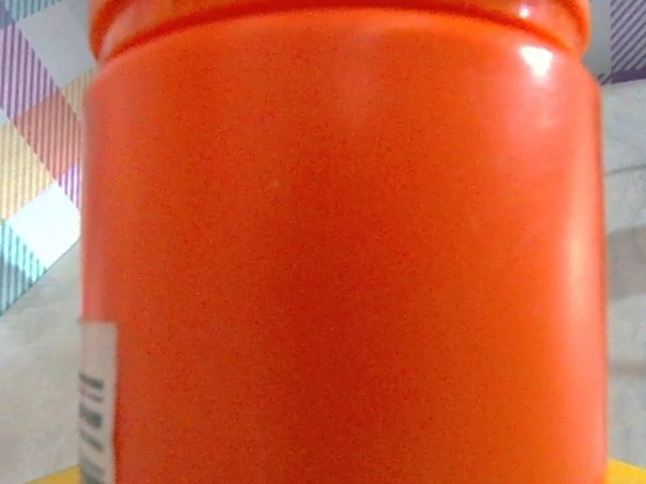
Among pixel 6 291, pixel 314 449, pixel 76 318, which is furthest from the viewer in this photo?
pixel 6 291

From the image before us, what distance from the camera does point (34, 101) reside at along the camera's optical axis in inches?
27.34

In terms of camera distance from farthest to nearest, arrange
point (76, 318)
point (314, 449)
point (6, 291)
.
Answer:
point (6, 291), point (76, 318), point (314, 449)

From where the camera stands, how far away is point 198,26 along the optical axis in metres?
0.048

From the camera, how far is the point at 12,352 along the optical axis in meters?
0.556

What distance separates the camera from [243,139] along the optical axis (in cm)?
4.5

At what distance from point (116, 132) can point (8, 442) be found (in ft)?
1.623

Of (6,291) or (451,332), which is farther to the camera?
(6,291)

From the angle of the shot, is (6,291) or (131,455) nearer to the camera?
(131,455)

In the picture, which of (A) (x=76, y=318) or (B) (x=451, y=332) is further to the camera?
(A) (x=76, y=318)

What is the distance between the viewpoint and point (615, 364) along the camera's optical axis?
1.020 ft

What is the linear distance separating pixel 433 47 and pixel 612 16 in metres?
0.684

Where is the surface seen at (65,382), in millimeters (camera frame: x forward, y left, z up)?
(484, 234, -128)

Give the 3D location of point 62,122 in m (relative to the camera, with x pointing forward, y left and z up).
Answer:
(0.727, 0.349, 0.161)

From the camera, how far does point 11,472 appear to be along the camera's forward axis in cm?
41.3

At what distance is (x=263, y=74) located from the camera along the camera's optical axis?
0.148ft

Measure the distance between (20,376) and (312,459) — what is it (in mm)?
563

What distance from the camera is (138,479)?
49 millimetres

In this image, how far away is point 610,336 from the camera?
328 millimetres

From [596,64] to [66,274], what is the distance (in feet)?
2.287

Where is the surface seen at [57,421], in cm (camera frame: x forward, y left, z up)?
(44.3, 22.2, -15.0)

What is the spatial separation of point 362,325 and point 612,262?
1.286 feet

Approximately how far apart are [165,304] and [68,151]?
77.0 cm
